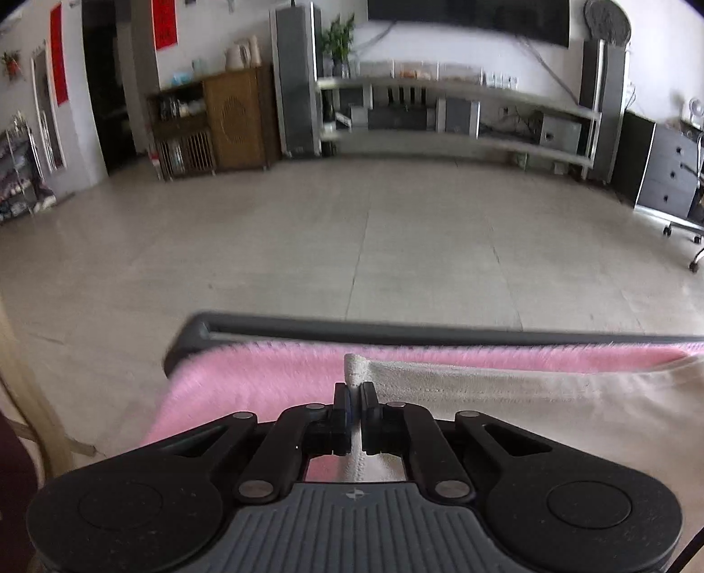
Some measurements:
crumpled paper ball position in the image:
no crumpled paper ball in view
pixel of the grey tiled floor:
[354, 227]
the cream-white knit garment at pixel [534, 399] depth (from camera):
0.18 m
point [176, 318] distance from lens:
0.87 m
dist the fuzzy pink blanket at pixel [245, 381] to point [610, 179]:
2.37 m
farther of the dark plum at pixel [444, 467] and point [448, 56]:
no dark plum in this image
